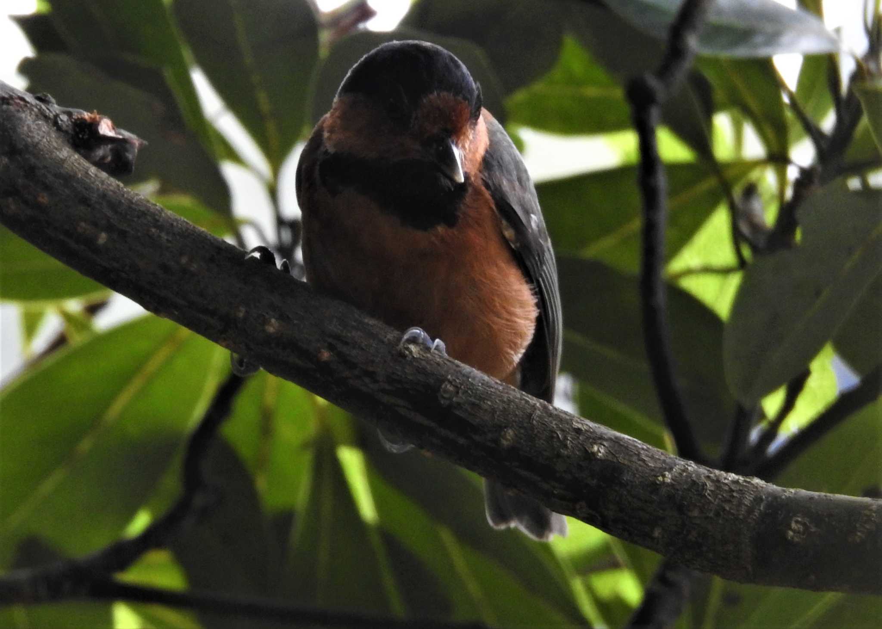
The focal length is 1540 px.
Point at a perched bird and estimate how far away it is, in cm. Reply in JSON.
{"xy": [434, 228], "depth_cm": 33.3}
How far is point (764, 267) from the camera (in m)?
0.342
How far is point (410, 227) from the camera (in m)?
0.332
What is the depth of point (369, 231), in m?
0.332
